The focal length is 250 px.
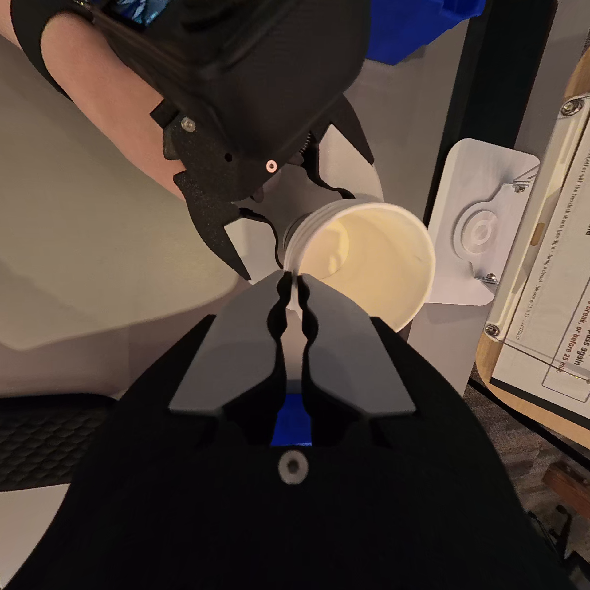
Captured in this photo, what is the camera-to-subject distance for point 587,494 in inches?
72.19

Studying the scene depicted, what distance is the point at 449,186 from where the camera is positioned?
336mm

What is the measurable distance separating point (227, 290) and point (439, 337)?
1.169 feet

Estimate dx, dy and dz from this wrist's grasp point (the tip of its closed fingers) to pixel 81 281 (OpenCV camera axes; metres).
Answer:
(-0.237, -0.005, 0.132)

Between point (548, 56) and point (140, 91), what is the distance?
48.9 cm

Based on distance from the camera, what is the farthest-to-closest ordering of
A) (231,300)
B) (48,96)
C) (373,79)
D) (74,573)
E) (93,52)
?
(373,79) > (48,96) > (93,52) > (231,300) > (74,573)

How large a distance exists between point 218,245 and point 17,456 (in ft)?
1.29

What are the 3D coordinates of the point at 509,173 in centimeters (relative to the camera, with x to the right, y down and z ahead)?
(30.3, -17.2, 35.0)

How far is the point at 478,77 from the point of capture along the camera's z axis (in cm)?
30.5

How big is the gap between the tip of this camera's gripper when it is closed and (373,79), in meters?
0.29

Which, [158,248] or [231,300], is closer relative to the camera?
[231,300]

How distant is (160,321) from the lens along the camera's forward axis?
0.31 m

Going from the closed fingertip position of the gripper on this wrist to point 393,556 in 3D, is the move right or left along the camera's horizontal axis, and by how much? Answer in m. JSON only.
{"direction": "right", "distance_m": 0.016}

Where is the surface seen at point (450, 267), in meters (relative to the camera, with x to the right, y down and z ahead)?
(0.238, -0.041, 0.377)

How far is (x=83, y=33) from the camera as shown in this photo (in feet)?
0.45

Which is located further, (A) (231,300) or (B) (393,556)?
(A) (231,300)

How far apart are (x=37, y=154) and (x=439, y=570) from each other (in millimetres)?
375

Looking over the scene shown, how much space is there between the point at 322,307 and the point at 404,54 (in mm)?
314

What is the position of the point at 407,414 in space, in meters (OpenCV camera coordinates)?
(0.028, 0.030, 0.063)

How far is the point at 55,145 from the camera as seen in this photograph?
23.6 cm

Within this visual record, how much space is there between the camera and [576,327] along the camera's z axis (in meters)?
0.21

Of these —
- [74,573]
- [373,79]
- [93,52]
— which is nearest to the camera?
[74,573]

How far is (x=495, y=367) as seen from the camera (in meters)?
0.26

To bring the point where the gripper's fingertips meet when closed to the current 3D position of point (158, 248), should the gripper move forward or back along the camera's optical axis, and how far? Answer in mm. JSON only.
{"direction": "forward", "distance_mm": 140}

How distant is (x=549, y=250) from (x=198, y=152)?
28.7cm

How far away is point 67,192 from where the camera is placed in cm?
24.9
